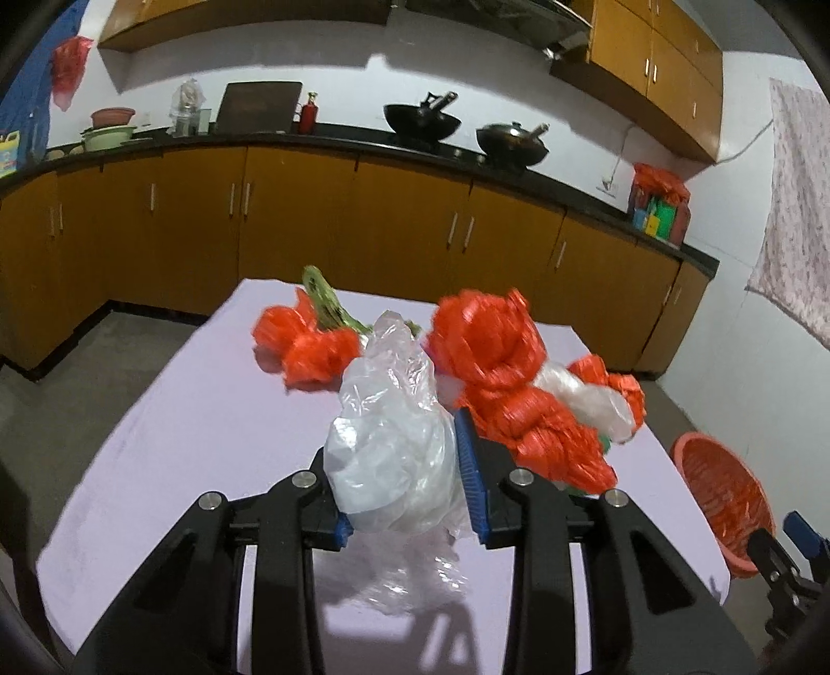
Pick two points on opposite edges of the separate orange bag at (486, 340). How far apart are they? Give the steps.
Physical size ~ 6.9 cm
Opposite edges: (486, 293), (487, 388)
Apparent size = sqrt((487 - 486)**2 + (388 - 293)**2) = 95 px
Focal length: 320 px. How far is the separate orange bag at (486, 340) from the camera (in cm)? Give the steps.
Distance from the camera = focal length * physical size / apparent size = 320 * 6.9 / 95 = 23.2 cm
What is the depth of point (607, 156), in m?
1.384
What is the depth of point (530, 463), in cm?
18.7
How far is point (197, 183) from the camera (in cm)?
82.8
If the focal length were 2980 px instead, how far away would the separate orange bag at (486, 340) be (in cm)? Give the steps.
Distance from the camera = focal length * physical size / apparent size = 2980 * 6.9 / 95 = 216.4 cm
